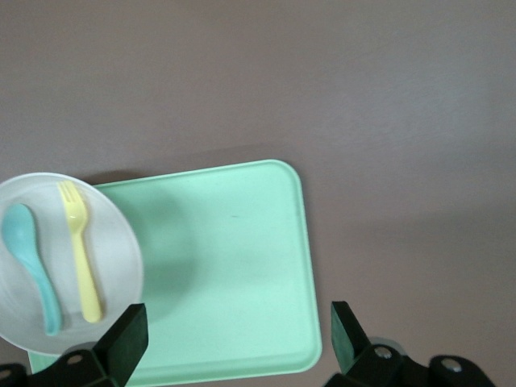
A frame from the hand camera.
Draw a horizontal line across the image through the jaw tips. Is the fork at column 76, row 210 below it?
No.

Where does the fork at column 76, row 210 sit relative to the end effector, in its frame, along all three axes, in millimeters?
206 millimeters left, 18 millimeters up and 210 millimeters forward to reach the fork.

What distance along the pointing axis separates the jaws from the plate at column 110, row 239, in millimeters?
Close to 223 millimeters.

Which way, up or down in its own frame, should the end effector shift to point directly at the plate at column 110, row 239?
For pointing at the plate at column 110, row 239, the required vertical shift in the gripper's frame is down.

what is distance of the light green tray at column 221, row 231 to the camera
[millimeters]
The depth is 379 millimeters.

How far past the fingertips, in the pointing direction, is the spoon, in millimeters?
About 214 millimeters, forward only.

